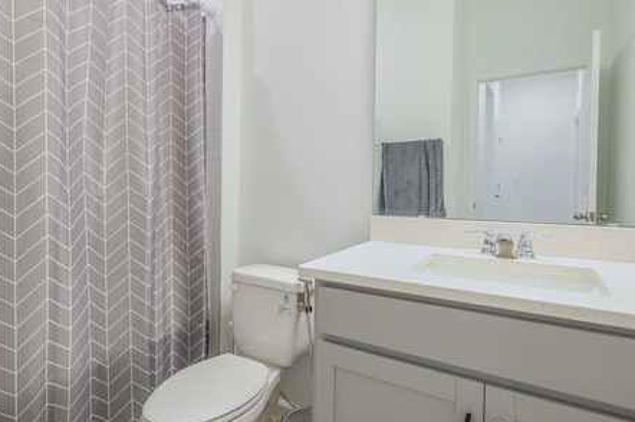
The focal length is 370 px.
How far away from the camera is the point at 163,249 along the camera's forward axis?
5.15ft

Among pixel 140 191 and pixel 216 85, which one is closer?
pixel 140 191

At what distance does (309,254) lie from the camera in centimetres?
171

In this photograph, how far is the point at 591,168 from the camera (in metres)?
1.19

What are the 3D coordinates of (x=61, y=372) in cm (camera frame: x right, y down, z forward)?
(-84, 52, 122)

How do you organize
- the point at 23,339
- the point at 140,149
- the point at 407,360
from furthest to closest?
the point at 140,149
the point at 23,339
the point at 407,360

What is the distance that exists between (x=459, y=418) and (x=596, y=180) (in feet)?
2.78

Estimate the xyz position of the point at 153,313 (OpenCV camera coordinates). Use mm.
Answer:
(-682, 416, 1541)

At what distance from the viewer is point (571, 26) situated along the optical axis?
1173mm

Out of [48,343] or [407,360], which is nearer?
[407,360]

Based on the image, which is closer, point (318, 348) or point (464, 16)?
point (318, 348)

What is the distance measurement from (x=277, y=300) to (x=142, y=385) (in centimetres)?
62

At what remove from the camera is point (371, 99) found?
4.99ft

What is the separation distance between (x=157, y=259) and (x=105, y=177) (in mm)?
400

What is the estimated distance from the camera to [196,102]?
1.66 metres

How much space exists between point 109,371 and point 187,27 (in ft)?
4.80

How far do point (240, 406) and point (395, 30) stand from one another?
146cm

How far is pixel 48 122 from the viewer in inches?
44.5

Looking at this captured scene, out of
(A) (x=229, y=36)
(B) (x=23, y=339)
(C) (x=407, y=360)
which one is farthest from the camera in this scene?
(A) (x=229, y=36)

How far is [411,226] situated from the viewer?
144 cm

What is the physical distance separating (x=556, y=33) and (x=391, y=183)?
73 cm

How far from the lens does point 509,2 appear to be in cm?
124

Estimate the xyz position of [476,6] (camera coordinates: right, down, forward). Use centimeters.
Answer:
(57, -74, 129)
